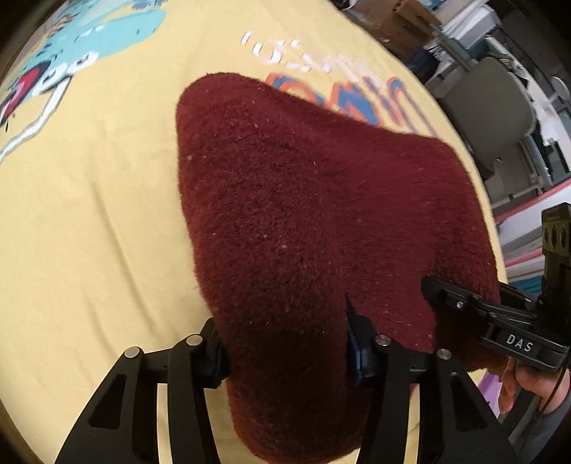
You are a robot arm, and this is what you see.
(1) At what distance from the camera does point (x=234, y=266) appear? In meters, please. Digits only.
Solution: 0.075
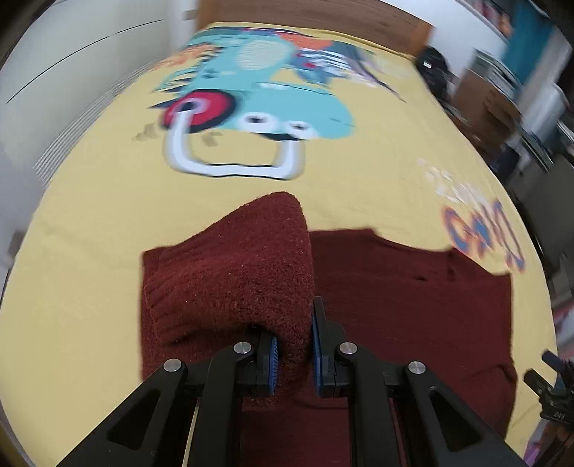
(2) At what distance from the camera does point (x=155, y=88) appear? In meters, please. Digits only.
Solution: 0.519
